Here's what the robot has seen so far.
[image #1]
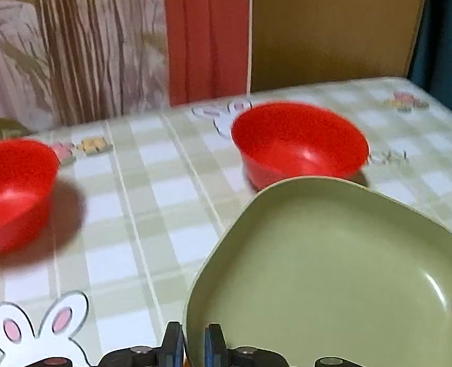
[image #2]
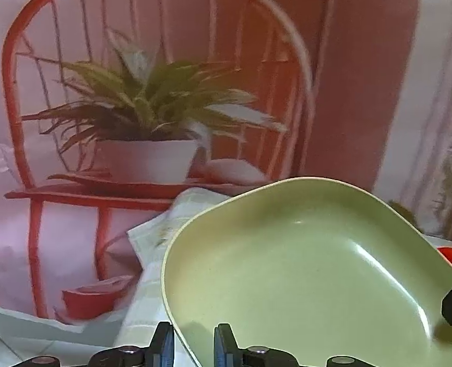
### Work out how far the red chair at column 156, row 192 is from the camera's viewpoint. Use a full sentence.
The z-distance from the camera to the red chair at column 156, row 192 is 0.567m.

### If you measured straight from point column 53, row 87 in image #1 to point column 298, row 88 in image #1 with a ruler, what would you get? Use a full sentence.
The estimated distance from point column 298, row 88 in image #1 to point column 53, row 87 in image #1 is 0.301m.

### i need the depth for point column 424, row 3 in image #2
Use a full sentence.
Relative to the camera, point column 424, row 3 in image #2 sits at a depth of 0.368m.

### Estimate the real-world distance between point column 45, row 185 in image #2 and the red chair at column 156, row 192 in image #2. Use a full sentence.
Point column 45, row 185 in image #2 and the red chair at column 156, row 192 in image #2 are 0.174m apart.

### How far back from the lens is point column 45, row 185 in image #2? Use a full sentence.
The distance between the lens and point column 45, row 185 in image #2 is 0.551m.

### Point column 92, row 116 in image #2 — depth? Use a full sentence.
The camera sees point column 92, row 116 in image #2 at a depth of 0.491m.

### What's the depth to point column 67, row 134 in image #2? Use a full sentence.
The distance between the lens and point column 67, row 134 in image #2 is 0.505m.

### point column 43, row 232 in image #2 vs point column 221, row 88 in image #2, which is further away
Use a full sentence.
Of point column 43, row 232 in image #2 and point column 221, row 88 in image #2, the more remote from the camera is point column 43, row 232 in image #2.

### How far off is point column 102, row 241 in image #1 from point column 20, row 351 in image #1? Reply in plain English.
Straight-line distance, point column 20, row 351 in image #1 to point column 102, row 241 in image #1: 0.101m.

